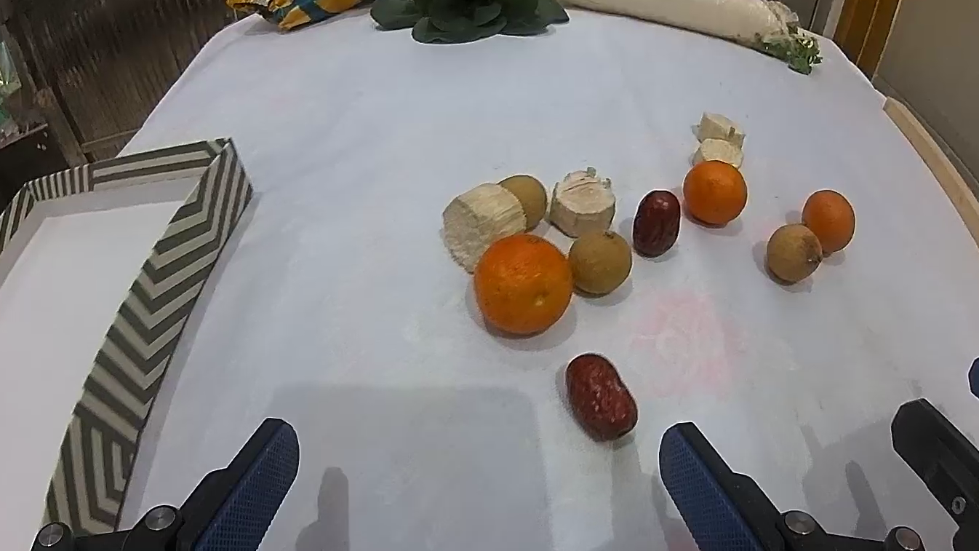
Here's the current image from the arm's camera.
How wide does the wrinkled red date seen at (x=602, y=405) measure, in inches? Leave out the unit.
0.7
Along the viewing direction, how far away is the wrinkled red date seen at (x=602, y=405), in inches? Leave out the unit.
5.1
